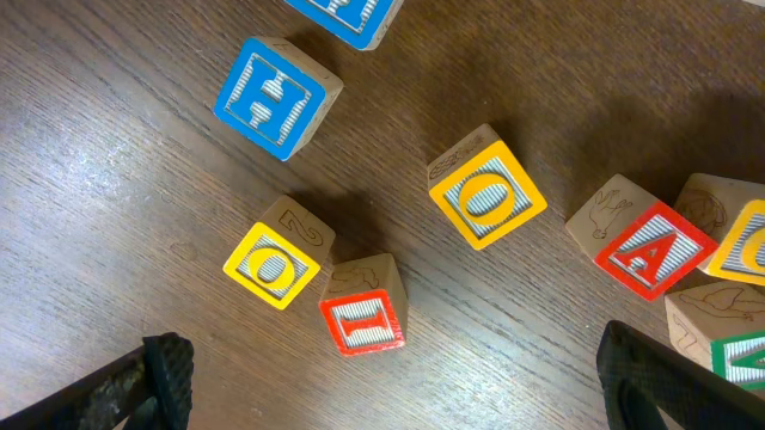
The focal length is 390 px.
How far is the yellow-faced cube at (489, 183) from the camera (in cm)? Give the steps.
Real span ≈ 2.9 cm
Edge pixels: (446, 215), (518, 163)
Apparent span = √((518 − 446)² + (215 − 163)²) = 89 px
Distance = focal length × real span ÷ apparent span = 390 × 2.9 ÷ 89 = 12.7 cm
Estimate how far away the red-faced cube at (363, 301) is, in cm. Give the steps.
Real span ≈ 4.0 cm
Edge pixels: (354, 260), (374, 351)
Apparent span = √((374 − 354)² + (351 − 260)²) = 93 px
Distance = focal length × real span ÷ apparent span = 390 × 4.0 ÷ 93 = 16.8 cm
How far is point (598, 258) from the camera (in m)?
0.138
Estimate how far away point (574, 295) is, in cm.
17.9
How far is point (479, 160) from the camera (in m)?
0.128
